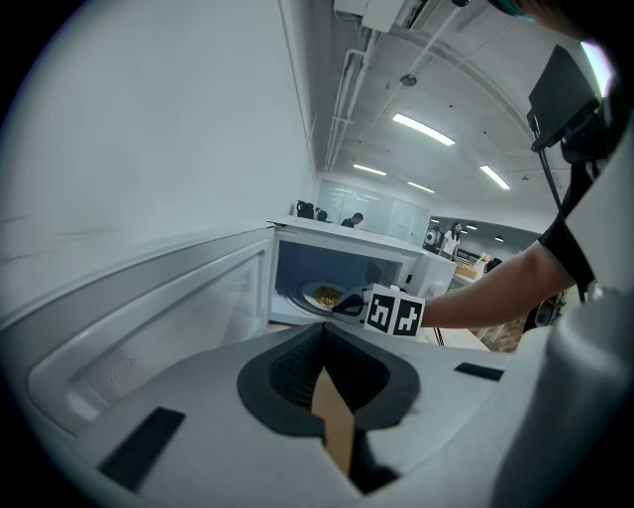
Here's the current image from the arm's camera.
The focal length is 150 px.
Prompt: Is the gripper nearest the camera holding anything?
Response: No, its dark jaws don't appear to be holding anything.

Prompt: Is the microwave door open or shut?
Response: Open

Prompt: Please tell me the depth of the surface at (290,156) as seen from the camera. In centimetres, please.
Response: About 149.7 cm from the camera.

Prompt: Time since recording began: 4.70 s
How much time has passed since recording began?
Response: 4.70 s

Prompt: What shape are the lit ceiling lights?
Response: Long, thin rectangles

